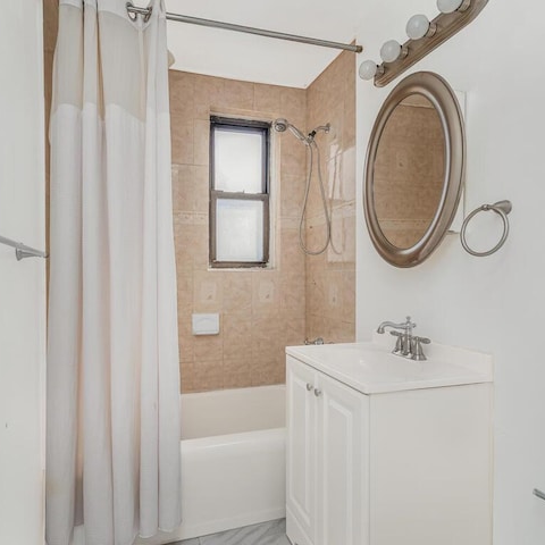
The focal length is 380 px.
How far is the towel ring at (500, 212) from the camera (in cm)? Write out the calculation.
Opposite edges: (485, 203), (485, 256)
Actual span ≈ 15.1 cm
Span in pixels = 256 − 203 = 53 px
Distance = focal length × actual span ÷ span in pixels = 380 × 15.1 ÷ 53 = 108.3 cm
